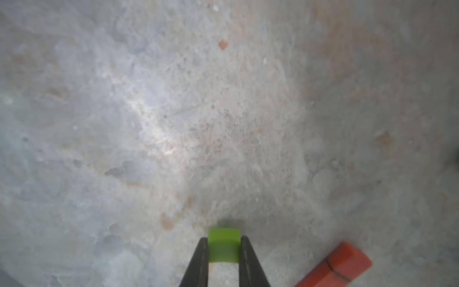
What distance separates the green cap from the camera? Roughly is fine. Write numbers in words. Nine centimetres
